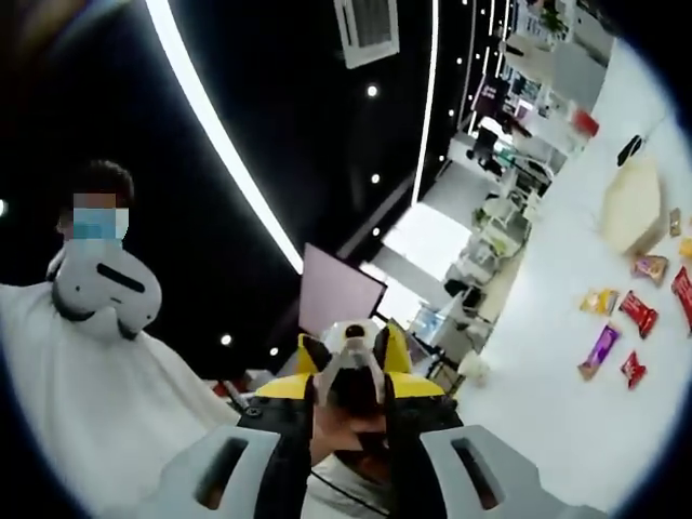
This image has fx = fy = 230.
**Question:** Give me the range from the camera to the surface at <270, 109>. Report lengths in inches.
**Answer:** 69.1 inches

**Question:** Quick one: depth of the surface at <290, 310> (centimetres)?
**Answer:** 416.7 centimetres

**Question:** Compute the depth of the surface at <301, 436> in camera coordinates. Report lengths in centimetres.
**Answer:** 5.8 centimetres

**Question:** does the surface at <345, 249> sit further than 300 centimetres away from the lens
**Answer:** yes

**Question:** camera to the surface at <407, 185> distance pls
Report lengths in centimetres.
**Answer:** 475.8 centimetres

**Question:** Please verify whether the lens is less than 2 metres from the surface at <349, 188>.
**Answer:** no

